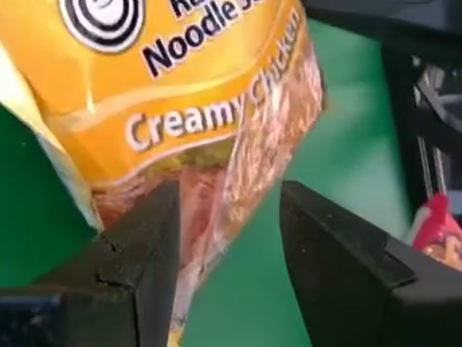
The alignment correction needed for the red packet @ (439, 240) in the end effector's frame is 16.8 centimetres to the right and 13.0 centimetres down.
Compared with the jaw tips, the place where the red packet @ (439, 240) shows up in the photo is lower.
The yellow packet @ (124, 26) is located 5.1 centimetres from the end effector's fingertips.
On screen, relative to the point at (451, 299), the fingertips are higher.
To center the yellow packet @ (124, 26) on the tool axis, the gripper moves 2.7 centimetres to the left and 4.1 centimetres up.
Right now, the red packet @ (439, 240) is 27.1 centimetres from the gripper tips.
